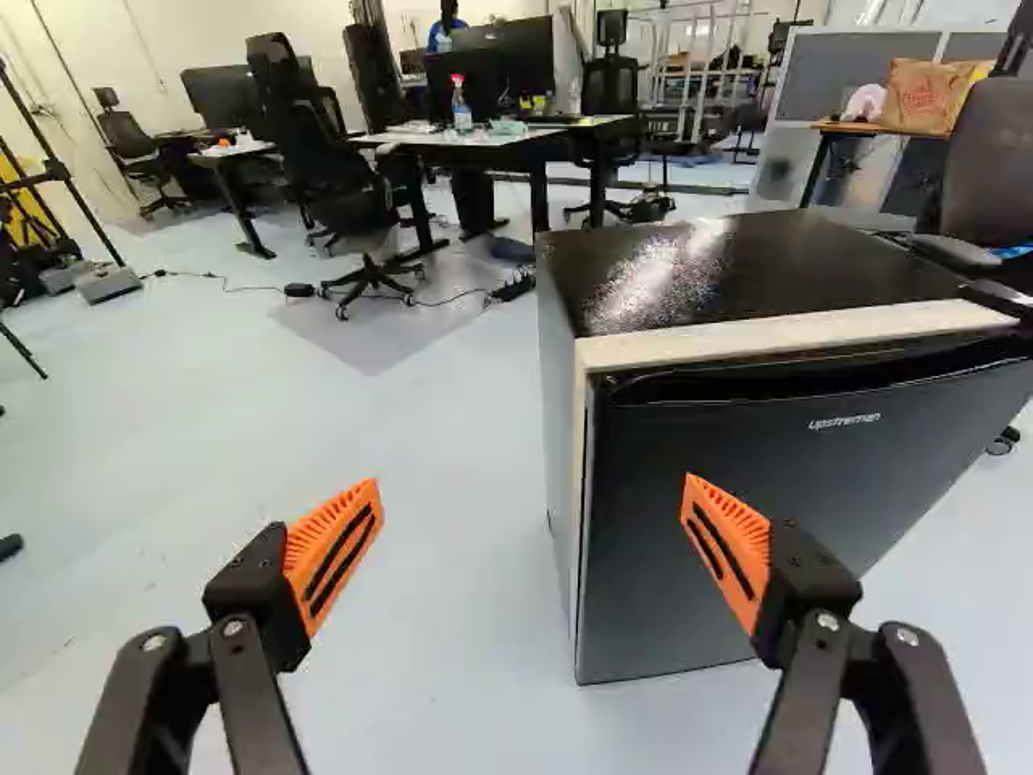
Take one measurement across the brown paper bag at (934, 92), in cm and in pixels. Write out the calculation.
Real size ≈ 35.0 cm
Edges: (933, 134), (935, 60)
Size in pixels = √((935 - 933)² + (134 - 60)²) = 74 px
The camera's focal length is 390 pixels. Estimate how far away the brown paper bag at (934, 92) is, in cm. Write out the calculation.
Distance = focal length × real size / size in pixels = 390 × 35.0 / 74 = 184.5 cm
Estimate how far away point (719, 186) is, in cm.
384.5
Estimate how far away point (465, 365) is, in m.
1.755
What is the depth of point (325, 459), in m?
1.361
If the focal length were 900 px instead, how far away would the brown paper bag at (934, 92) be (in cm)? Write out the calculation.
Distance = focal length × real size / size in pixels = 900 × 35.0 / 74 = 425.7 cm
